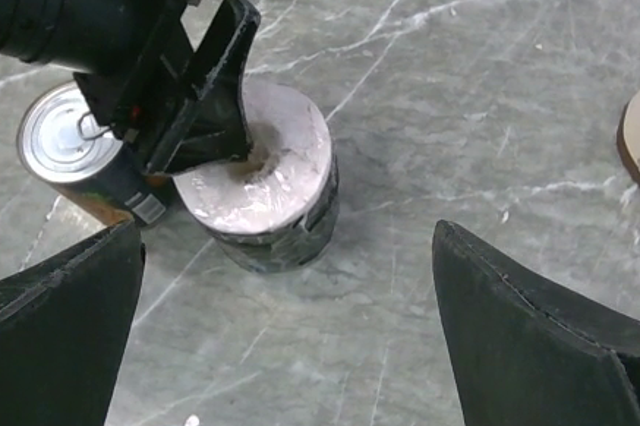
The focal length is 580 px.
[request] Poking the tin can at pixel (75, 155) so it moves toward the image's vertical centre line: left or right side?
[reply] left
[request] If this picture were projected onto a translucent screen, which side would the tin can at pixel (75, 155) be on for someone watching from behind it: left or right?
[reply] right
